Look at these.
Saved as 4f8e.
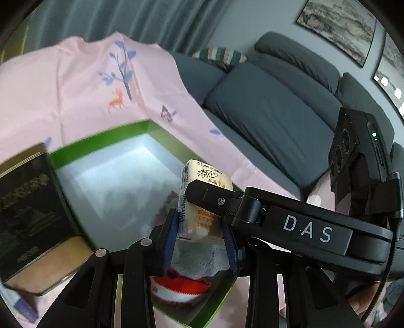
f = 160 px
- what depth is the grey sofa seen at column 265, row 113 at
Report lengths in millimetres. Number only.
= 603
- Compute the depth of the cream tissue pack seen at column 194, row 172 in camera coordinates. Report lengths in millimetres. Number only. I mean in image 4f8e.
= 138
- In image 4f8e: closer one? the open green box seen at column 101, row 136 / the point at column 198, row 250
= point at column 198, row 250
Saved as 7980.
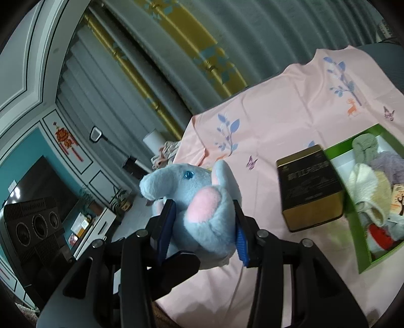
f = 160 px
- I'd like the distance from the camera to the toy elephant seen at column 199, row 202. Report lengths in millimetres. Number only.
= 94
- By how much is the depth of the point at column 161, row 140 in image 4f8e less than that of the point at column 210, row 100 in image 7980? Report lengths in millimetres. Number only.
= 821
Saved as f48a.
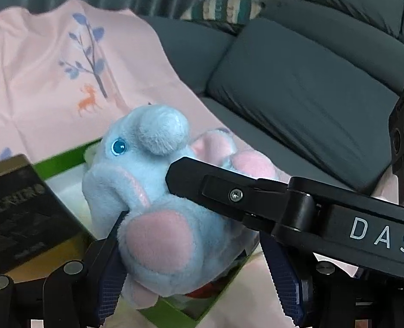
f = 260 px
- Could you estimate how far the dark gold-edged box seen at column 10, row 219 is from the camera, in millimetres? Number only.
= 201
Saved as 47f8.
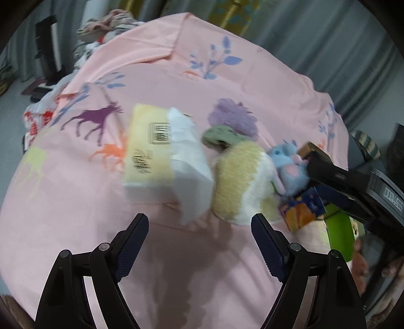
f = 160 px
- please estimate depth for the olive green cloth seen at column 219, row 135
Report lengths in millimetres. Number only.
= 247
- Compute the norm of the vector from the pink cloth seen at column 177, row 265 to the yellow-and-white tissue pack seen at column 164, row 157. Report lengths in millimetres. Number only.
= 115
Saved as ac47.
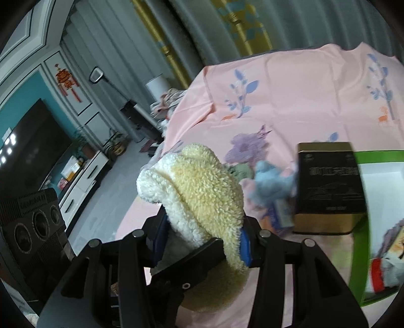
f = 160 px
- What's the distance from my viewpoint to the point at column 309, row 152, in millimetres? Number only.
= 227
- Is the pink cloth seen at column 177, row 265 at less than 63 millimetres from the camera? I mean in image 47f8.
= no
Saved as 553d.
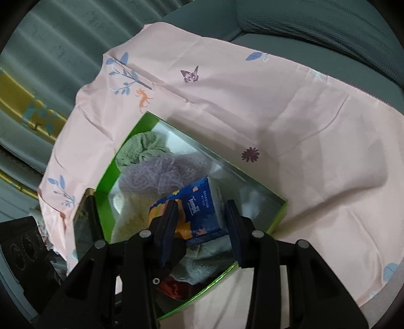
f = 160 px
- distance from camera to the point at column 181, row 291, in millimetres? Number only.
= 125
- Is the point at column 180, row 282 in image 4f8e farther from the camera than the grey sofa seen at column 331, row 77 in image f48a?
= no
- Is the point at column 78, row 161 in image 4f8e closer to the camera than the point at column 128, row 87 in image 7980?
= yes
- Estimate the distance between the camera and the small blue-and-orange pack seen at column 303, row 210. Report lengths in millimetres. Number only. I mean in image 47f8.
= 217
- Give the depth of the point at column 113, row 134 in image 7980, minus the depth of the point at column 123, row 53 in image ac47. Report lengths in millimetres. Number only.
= 559
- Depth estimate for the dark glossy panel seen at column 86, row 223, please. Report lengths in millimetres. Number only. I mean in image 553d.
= 205
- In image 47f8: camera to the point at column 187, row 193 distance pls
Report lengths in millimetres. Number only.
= 136
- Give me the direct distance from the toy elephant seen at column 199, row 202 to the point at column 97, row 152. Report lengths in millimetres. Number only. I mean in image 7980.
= 2499
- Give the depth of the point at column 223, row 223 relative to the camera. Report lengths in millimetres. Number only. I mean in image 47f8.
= 196
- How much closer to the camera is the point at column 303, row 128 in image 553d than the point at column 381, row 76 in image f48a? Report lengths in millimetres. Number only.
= 525
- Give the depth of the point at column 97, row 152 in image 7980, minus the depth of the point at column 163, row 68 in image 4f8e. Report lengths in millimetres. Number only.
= 1516
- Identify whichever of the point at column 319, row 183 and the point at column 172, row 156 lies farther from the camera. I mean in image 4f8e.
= point at column 319, row 183
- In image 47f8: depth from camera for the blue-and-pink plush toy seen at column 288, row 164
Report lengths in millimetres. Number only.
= 227
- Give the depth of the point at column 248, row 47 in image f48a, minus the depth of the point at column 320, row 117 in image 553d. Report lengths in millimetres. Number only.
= 659
